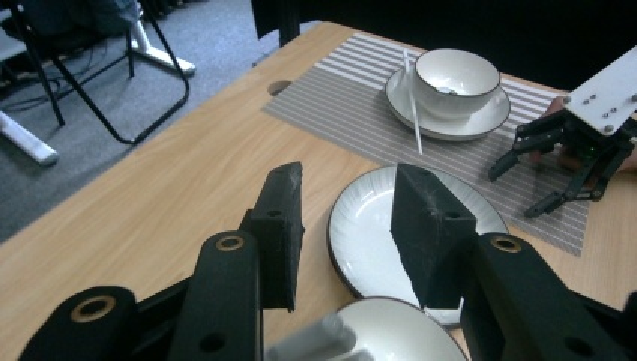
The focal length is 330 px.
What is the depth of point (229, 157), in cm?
44.6
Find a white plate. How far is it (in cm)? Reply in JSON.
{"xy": [448, 130], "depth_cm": 46.3}
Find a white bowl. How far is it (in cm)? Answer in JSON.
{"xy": [457, 78], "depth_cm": 48.4}
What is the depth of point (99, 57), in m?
1.771
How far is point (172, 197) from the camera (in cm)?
40.3
